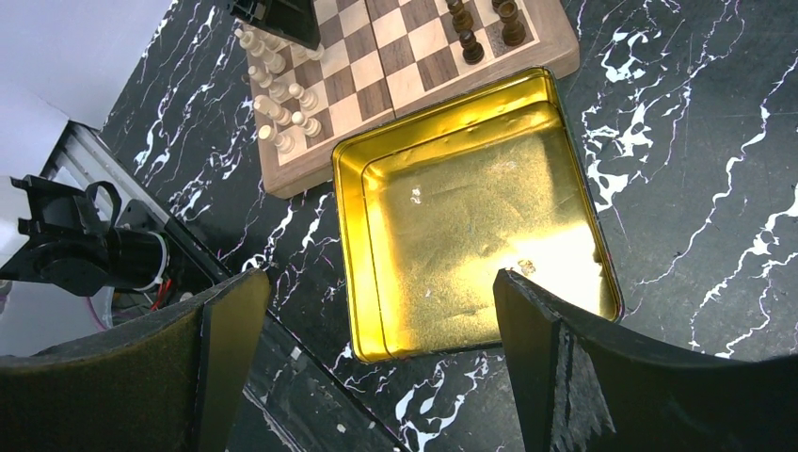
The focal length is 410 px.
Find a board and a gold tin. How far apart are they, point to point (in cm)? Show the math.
Board: at (391, 68), depth ≈ 34.6 cm
Gold tin: at (464, 195), depth ≈ 32.0 cm
Difference across the image ≈ 12.4 cm
Depth difference = 34.6 − 32.0 = 2.6 cm
Distance = √(difference across the image² + depth difference²) = √(12.4² + 2.6²) = 12.7 cm
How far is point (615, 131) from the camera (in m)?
0.285
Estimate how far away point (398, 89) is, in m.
0.338
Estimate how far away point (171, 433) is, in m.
0.087
